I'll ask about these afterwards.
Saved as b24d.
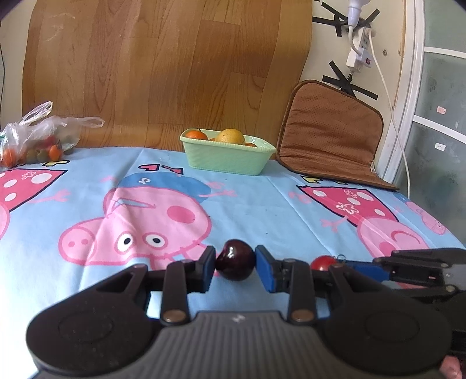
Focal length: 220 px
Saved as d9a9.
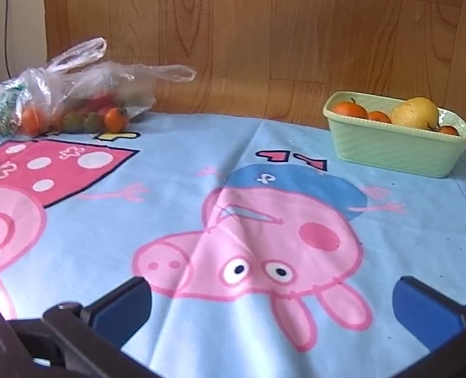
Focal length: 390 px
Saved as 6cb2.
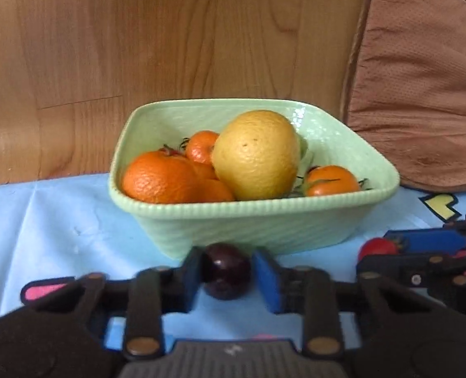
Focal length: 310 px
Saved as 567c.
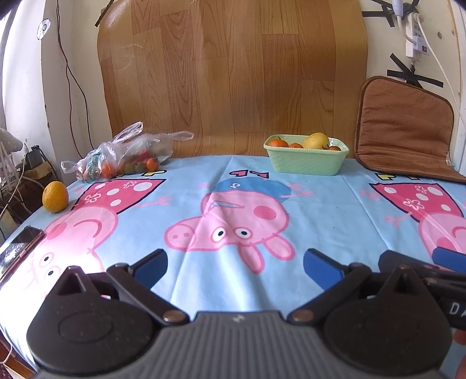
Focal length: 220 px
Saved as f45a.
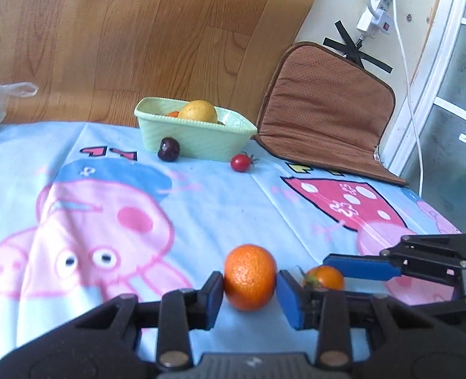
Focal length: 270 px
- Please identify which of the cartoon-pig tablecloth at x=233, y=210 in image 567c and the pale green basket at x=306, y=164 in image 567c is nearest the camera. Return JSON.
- {"value": "cartoon-pig tablecloth"}
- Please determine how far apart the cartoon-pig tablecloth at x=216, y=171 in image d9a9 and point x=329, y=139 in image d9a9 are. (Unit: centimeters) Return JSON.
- {"value_cm": 17.4}
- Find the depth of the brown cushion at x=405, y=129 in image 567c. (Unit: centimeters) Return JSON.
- {"value_cm": 45.0}
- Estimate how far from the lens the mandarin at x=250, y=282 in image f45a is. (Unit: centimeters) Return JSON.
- {"value_cm": 14.0}
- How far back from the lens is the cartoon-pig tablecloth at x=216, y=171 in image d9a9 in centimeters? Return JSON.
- {"value_cm": 36.5}
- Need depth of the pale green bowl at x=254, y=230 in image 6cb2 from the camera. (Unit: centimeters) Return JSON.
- {"value_cm": 15.2}
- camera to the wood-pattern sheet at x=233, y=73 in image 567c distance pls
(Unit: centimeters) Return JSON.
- {"value_cm": 47.5}
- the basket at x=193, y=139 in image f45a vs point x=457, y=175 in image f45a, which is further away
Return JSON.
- {"value": "point x=457, y=175 in image f45a"}
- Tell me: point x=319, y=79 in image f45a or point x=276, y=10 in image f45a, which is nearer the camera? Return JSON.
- {"value": "point x=276, y=10 in image f45a"}
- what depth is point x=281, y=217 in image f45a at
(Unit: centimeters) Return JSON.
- {"value_cm": 27.8}
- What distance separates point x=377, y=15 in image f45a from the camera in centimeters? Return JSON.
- {"value_cm": 41.6}
